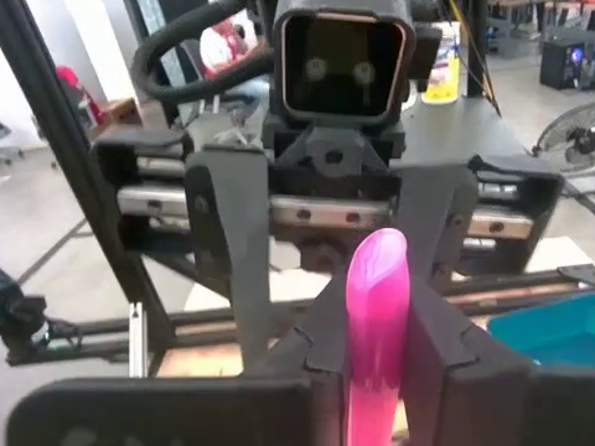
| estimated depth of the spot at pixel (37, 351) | 72 cm |
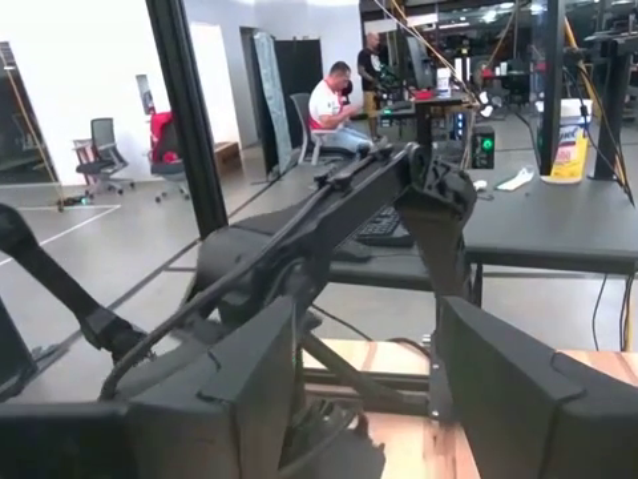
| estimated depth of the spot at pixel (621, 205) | 100 cm |
